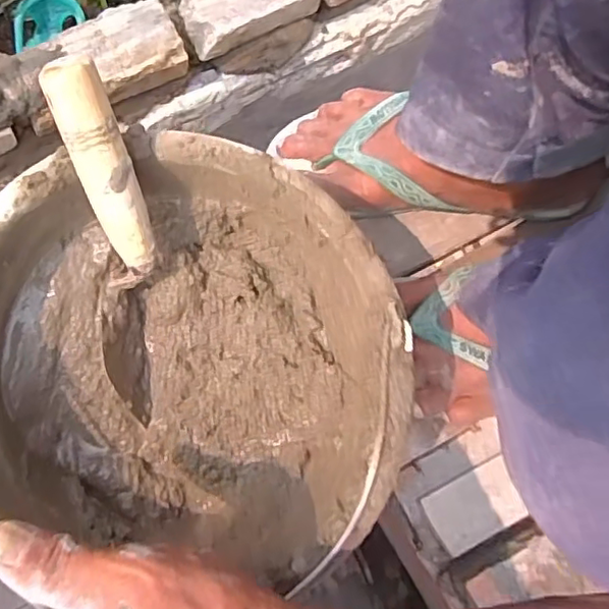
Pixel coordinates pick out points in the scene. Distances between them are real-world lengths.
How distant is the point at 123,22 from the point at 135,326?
0.45 m

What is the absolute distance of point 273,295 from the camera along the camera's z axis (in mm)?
398

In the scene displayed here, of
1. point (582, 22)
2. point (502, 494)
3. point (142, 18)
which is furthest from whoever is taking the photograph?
point (502, 494)

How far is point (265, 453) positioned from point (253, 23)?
1.751 ft

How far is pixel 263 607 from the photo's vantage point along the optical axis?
258mm

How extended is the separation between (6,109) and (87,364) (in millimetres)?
384

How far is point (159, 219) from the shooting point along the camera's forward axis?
1.246 ft

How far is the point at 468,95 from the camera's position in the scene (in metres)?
0.38

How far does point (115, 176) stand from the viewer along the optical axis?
11.99 inches

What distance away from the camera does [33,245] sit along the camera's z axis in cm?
34.6

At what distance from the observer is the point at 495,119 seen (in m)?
0.38

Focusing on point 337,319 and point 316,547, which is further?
point 337,319

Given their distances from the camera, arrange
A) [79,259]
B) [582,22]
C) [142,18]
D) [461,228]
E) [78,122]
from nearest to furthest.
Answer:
[78,122] < [582,22] < [79,259] < [461,228] < [142,18]

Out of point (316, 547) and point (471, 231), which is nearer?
point (316, 547)

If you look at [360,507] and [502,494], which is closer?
[360,507]

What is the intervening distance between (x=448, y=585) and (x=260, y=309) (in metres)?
1.70

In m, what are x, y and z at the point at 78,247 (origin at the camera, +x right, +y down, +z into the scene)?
(-0.145, -0.036, 0.369)

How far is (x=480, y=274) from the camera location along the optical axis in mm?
458

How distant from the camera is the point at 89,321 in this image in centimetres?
37.7

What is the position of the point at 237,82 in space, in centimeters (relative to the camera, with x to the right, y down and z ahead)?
(-8.8, -29.1, 76.8)

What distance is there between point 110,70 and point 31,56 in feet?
0.30

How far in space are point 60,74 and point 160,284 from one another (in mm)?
151

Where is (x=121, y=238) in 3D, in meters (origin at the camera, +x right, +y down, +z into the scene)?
(-0.103, -0.037, 0.329)
